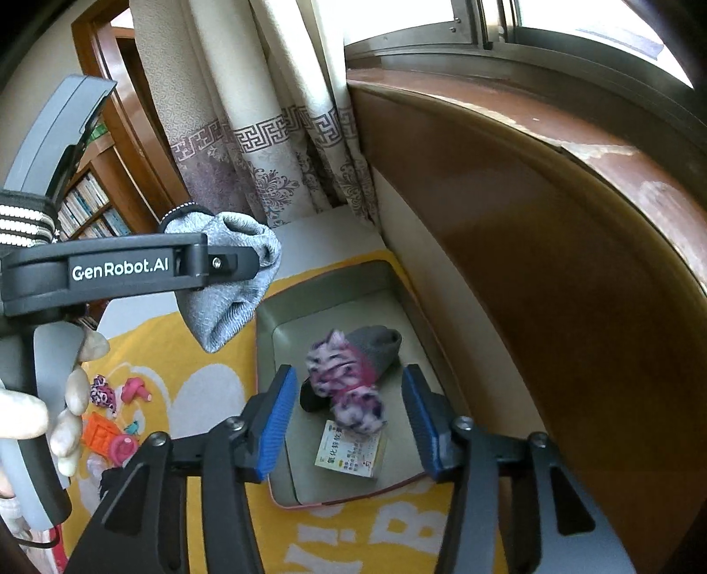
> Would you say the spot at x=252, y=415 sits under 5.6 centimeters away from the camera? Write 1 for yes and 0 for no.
0
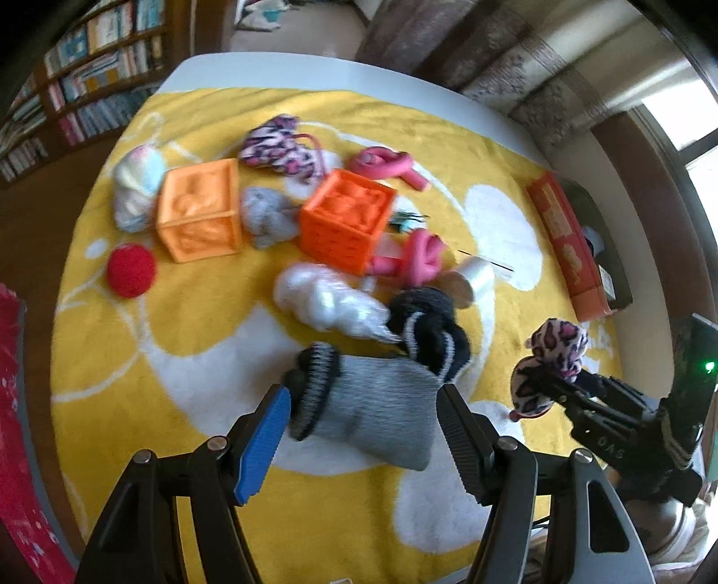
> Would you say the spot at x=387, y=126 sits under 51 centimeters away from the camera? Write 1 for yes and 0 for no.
1
